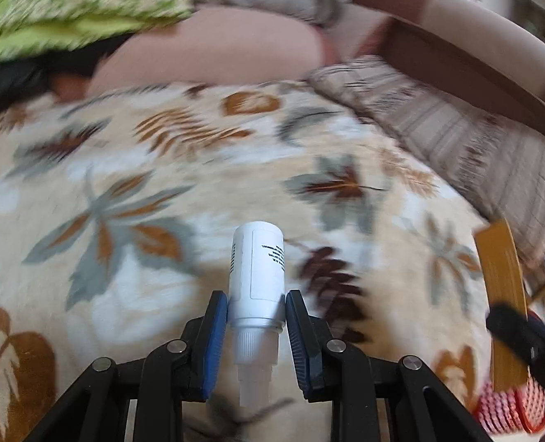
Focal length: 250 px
the spot at pixel <355, 119> depth estimate = 49.2 cm.
depth at the spot at pixel <220, 61> = 48.3 cm.
Distance (the spot at pixel <343, 77>, the spot at pixel <73, 115>) = 60.8 cm.
the spot at pixel <86, 182> camera range = 19.3 cm.
